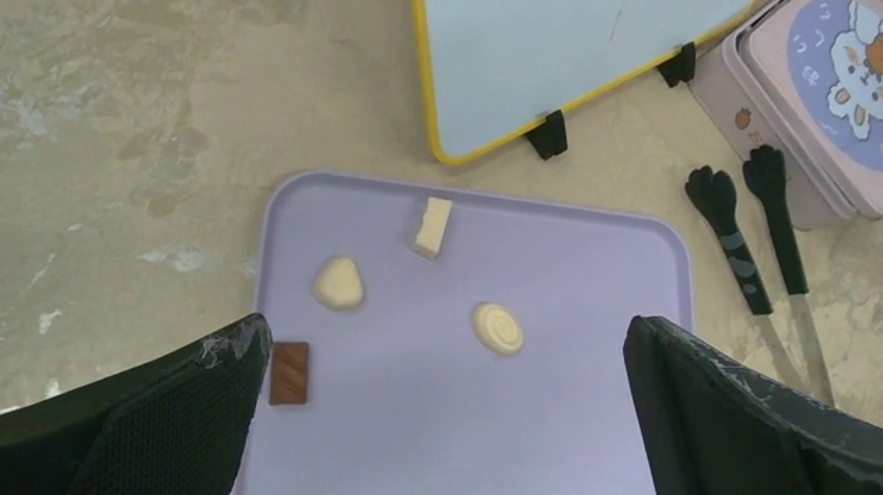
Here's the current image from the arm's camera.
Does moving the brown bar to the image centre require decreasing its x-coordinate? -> no
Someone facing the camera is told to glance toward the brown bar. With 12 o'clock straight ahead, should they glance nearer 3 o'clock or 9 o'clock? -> 3 o'clock
